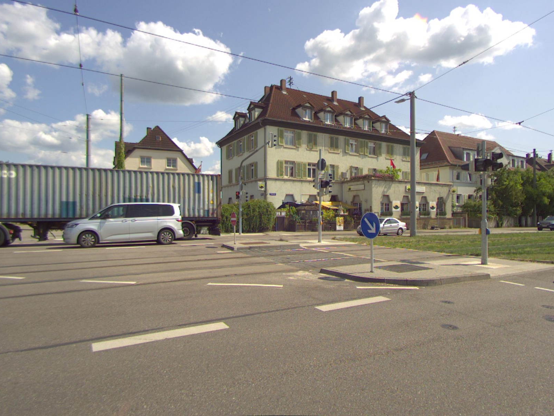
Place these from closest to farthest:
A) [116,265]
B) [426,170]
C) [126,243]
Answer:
1. [116,265]
2. [126,243]
3. [426,170]

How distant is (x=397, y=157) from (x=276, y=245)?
32240 mm

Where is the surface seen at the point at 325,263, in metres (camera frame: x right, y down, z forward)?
(1.37, 1.51, 9.67)

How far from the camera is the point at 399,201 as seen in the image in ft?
121

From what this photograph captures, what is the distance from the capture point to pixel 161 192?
18656mm

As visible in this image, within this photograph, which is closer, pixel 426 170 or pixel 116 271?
pixel 116 271

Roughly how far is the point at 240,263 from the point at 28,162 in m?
12.7

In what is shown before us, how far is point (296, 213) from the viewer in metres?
31.2

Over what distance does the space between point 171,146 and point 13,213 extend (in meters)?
31.8

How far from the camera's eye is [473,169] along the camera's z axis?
31.7 feet

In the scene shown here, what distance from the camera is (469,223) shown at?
4372 cm

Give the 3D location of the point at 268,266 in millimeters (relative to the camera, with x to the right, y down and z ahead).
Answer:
(-230, 1535, 9353)

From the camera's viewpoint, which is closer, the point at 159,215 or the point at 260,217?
the point at 159,215

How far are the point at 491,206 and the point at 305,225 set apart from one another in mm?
30275

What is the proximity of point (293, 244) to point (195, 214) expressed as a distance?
7.09 metres

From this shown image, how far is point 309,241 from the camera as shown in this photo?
16.2m

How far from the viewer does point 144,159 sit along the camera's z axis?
49424mm

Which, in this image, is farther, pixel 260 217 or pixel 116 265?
pixel 260 217

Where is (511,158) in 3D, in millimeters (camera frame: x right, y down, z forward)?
(38533, -7747, 55628)

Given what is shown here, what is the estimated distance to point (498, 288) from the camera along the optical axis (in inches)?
257

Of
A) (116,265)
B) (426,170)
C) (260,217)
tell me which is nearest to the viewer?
(116,265)

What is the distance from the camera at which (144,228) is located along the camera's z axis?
15246 millimetres

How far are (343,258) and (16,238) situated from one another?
15009 millimetres
